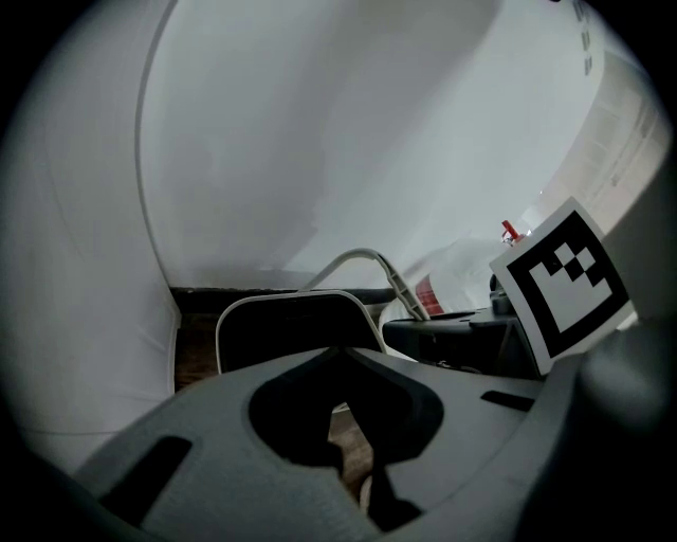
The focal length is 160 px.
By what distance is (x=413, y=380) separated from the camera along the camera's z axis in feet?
0.199

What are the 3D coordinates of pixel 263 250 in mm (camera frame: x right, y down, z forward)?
(-130, -34, 259)

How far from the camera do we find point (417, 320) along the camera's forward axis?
0.139 m

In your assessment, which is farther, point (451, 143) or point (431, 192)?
point (431, 192)

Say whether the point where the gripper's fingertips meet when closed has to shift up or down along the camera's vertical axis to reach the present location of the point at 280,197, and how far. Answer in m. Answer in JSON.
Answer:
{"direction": "up", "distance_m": 0.153}

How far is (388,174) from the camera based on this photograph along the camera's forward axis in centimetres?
22.3

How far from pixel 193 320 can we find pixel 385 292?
1.943 ft

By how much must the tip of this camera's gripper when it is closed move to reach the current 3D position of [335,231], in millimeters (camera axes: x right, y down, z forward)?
(-15, -124, 173)

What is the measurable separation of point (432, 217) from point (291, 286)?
37.1 cm

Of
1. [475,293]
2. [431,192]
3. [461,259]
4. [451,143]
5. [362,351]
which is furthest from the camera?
[461,259]

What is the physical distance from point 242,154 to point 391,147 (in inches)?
7.66

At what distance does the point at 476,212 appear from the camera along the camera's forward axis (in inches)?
14.82

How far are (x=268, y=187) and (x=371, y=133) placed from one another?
15.2 cm

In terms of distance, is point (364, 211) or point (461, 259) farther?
point (461, 259)

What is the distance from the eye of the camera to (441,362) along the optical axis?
9.3 cm

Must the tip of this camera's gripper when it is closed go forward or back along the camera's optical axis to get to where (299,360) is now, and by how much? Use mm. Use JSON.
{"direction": "back", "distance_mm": 26}

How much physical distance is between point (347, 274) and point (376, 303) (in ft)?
0.900

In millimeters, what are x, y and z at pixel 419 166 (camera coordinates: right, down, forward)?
(134, -174, 225)

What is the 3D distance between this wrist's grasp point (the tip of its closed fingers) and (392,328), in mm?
54

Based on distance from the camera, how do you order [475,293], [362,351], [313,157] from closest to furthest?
1. [362,351]
2. [313,157]
3. [475,293]

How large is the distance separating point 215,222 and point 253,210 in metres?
0.059

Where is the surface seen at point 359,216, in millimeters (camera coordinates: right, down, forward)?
(35, -95, 274)

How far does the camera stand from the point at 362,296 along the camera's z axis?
52.8cm

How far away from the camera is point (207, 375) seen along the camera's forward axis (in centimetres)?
24.6

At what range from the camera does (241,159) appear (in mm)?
144

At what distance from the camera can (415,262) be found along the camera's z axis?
0.479 meters

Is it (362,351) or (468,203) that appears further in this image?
(468,203)
